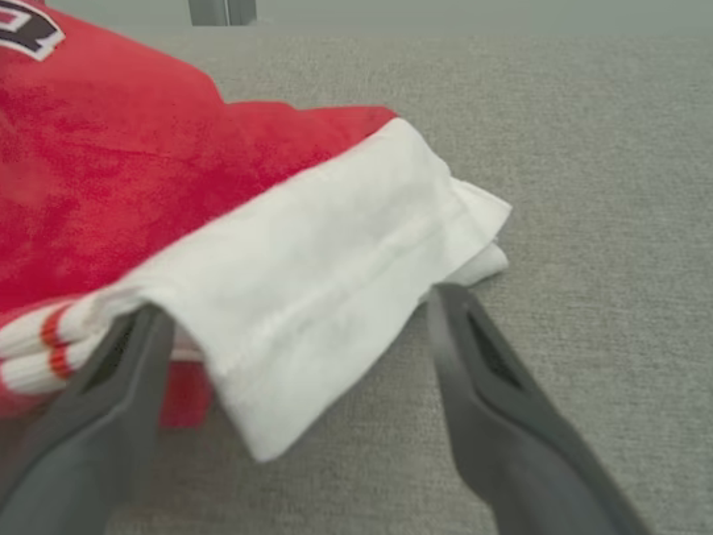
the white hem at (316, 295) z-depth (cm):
13.5
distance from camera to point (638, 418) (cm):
17.7
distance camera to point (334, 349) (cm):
13.5
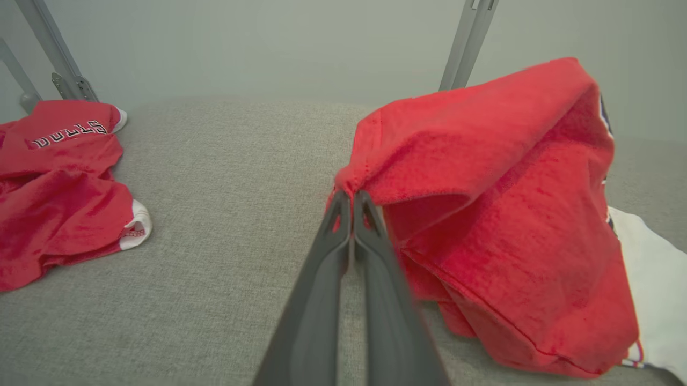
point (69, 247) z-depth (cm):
17.3
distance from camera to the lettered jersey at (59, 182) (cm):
18.1
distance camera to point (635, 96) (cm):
62.0
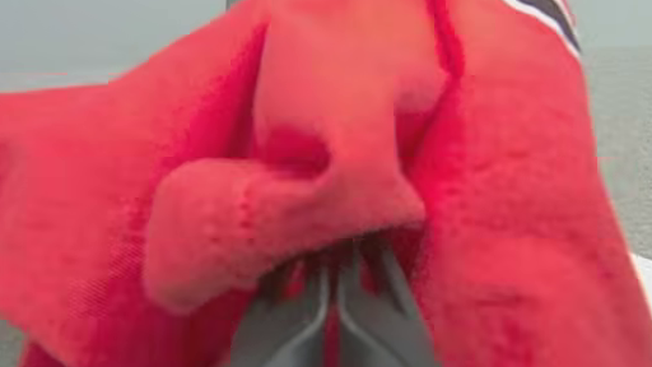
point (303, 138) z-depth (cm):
9.5
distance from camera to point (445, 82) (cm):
11.4
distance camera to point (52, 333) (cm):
10.8
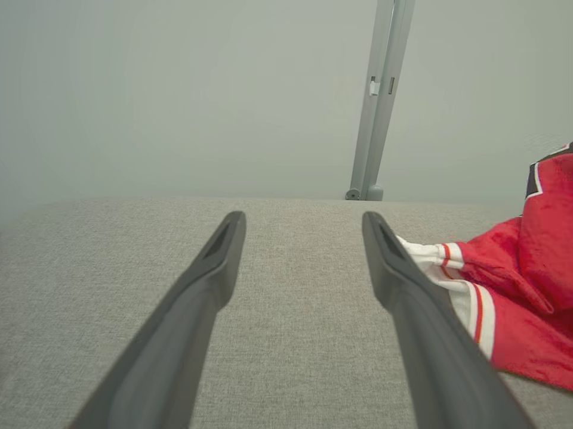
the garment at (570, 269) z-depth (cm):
19.7
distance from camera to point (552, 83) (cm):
58.7
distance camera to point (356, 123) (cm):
63.6
